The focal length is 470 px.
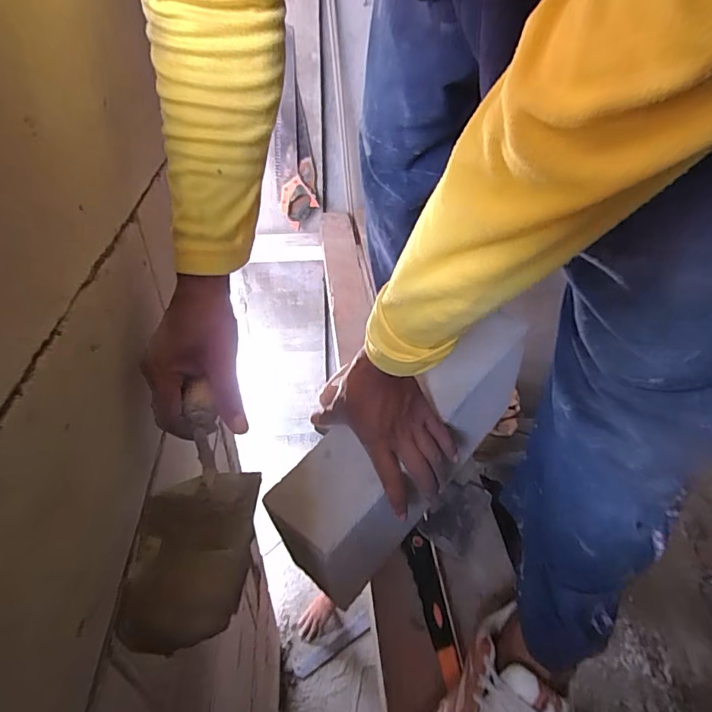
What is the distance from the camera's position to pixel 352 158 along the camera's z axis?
1.48 metres

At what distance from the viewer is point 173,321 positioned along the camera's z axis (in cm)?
39.5

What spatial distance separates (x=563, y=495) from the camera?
424 millimetres

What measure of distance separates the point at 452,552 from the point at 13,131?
640 mm

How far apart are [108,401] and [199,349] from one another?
0.08 meters

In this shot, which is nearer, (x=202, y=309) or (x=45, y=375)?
(x=45, y=375)

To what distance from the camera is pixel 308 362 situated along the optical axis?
2058mm

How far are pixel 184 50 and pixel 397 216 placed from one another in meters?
0.31

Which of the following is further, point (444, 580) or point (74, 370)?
point (444, 580)

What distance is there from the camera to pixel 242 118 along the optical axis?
0.37 m

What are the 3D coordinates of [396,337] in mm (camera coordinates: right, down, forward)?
(34, -16, 408)

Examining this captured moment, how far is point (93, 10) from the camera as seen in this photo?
351 mm

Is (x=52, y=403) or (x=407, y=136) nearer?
(x=52, y=403)

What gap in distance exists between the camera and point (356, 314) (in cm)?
113.0

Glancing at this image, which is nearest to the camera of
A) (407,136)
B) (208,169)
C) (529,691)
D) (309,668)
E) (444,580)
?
(208,169)

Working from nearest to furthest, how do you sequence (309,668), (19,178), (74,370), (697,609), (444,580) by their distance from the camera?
(19,178)
(74,370)
(444,580)
(309,668)
(697,609)

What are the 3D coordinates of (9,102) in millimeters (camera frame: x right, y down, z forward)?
(-192, -140, 250)

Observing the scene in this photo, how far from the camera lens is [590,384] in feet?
1.25

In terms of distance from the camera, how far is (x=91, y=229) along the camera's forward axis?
0.34m

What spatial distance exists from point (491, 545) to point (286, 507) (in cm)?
33.6

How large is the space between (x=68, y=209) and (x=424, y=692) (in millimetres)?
600

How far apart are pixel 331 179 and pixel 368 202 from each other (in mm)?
1064

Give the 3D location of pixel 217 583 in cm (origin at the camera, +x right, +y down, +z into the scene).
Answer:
(-9.1, 14.9, 30.4)
